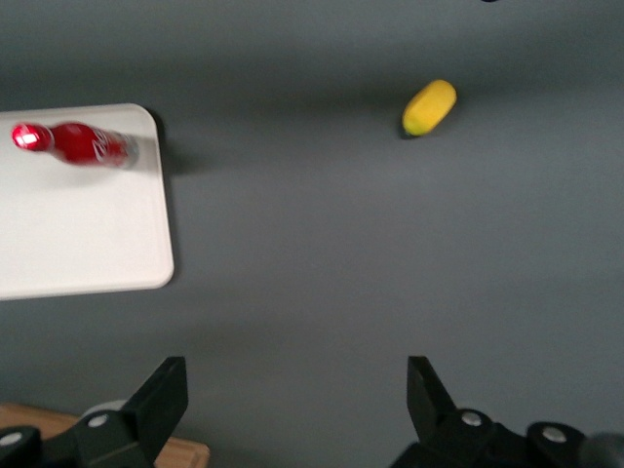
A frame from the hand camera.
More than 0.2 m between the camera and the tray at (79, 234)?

yes

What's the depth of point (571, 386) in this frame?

around 0.61 m

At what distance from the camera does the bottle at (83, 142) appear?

around 0.42 m

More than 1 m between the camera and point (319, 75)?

no

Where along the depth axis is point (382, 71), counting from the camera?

around 0.54 m

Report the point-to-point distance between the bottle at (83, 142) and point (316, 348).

around 0.42 m

